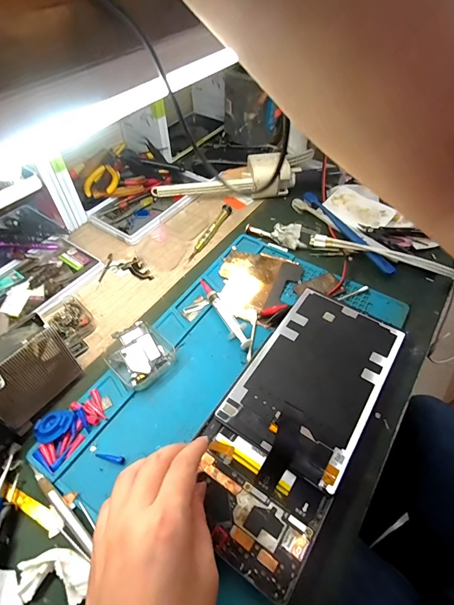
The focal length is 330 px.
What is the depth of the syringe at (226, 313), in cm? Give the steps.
Opposite edges: (201, 280), (249, 348)
Actual size parallel to the image plane ~ 10.1 cm
Apparent size = sqrt((249 - 201)**2 + (348 - 280)**2) = 83 px
Depth = focal length * actual size / apparent size = 330 * 10.1 / 83 = 40.2 cm
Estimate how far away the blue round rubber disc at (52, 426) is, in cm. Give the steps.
Opposite edges: (35, 439), (74, 412)
Actual size parallel to the image plane ~ 4.5 cm
Apparent size = sqrt((74 - 35)**2 + (439 - 412)**2) = 47 px
Depth = focal length * actual size / apparent size = 330 * 4.5 / 47 = 31.6 cm
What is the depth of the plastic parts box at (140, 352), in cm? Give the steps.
Opposite edges: (116, 376), (159, 333)
Actual size parallel to the image plane ~ 6.6 cm
Apparent size = sqrt((159 - 116)**2 + (376 - 333)**2) = 61 px
Depth = focal length * actual size / apparent size = 330 * 6.6 / 61 = 35.7 cm
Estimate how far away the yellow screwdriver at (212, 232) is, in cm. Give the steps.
Opposite edges: (230, 206), (189, 261)
Actual size parallel to the image plane ~ 10.5 cm
Apparent size = sqrt((230 - 189)**2 + (261 - 206)**2) = 69 px
Depth = focal length * actual size / apparent size = 330 * 10.5 / 69 = 50.2 cm
